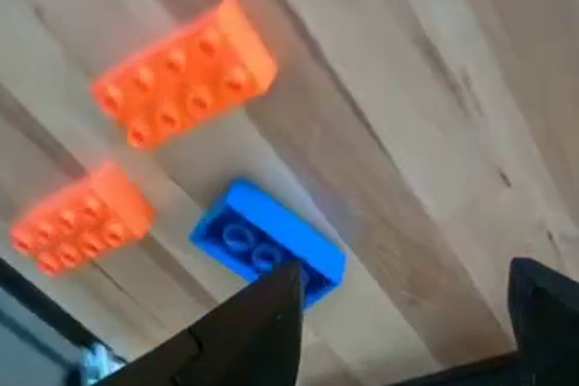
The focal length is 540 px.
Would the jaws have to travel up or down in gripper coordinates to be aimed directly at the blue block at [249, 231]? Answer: Down
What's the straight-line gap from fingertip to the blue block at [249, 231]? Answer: Approximately 140 millimetres
